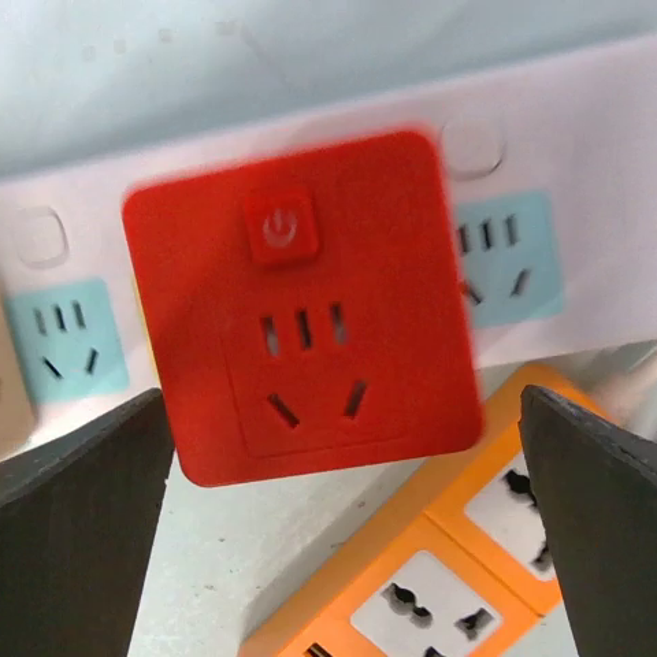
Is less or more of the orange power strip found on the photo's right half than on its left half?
More.
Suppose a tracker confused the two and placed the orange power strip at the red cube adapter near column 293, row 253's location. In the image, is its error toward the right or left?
Left.
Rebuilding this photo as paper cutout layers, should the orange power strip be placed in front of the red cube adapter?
No.
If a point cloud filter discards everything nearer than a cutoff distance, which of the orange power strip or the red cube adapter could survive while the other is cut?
The orange power strip.
